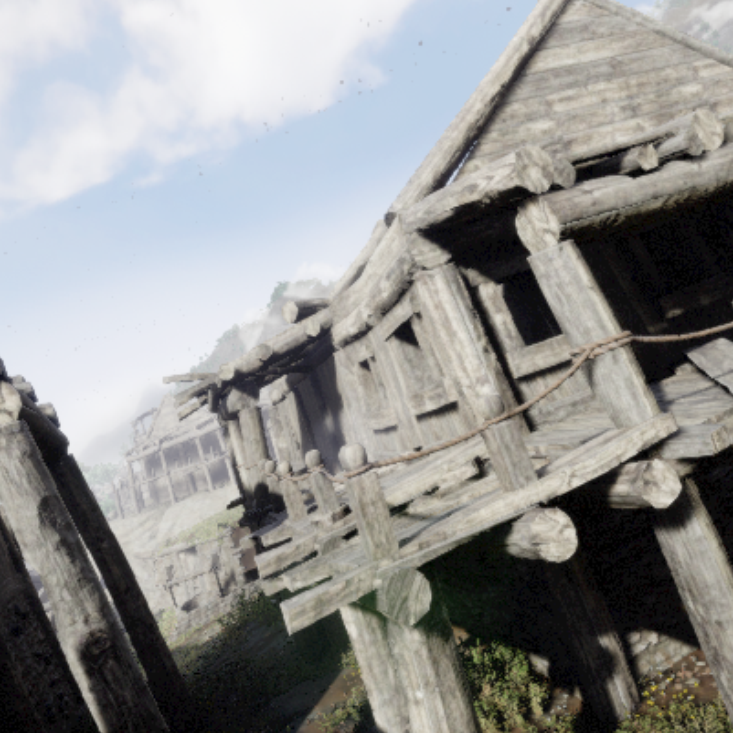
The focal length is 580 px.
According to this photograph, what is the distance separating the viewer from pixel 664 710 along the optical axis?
617 cm

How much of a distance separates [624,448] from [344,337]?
692 centimetres

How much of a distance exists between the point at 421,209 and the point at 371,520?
4.08 metres

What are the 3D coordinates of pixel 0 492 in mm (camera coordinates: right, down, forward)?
(-3231, 1104, 5110)

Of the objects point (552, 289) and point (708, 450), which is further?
point (552, 289)

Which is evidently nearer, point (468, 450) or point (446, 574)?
point (468, 450)

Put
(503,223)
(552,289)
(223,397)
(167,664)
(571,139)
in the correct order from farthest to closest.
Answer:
1. (223,397)
2. (167,664)
3. (571,139)
4. (503,223)
5. (552,289)

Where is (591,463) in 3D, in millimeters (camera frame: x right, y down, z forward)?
(1616, 688, 4329)

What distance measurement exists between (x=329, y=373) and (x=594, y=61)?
7476 millimetres

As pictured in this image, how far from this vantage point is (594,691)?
632cm

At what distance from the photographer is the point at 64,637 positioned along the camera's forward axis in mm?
4990

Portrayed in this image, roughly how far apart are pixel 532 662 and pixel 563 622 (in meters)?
1.53

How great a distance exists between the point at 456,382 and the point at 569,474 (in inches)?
123

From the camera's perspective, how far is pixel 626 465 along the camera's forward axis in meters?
4.46

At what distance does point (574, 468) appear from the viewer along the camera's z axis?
14.1 feet

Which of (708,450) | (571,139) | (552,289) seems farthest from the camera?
(571,139)

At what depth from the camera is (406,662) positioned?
12.9 ft

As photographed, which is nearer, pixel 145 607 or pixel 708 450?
pixel 708 450

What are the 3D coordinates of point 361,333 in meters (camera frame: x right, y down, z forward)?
(-0.11, -0.59, 10.05)

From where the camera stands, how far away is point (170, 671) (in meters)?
9.26

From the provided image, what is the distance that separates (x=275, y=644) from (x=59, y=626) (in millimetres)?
7306

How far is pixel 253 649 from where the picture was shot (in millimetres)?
11921

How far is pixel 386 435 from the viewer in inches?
410
